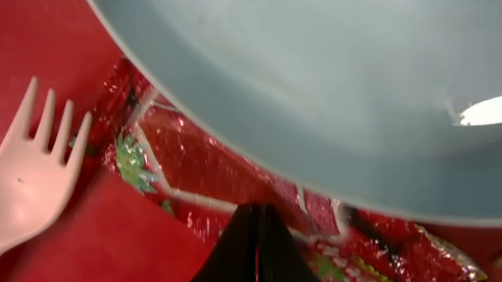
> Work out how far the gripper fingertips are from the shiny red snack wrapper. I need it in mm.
32 millimetres.
